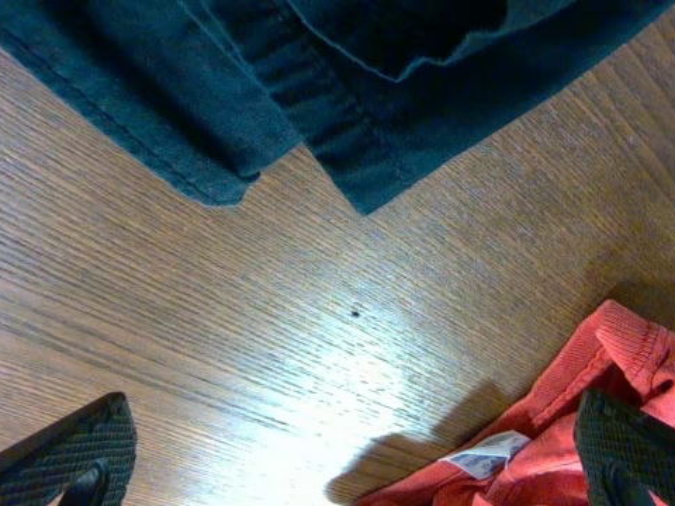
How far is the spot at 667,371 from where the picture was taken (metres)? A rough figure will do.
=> 0.16 m
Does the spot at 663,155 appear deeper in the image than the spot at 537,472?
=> no
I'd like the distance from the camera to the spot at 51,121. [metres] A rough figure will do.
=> 0.12 m
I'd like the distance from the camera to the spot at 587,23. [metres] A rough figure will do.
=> 0.08 m
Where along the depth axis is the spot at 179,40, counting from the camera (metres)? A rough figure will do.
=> 0.09 m
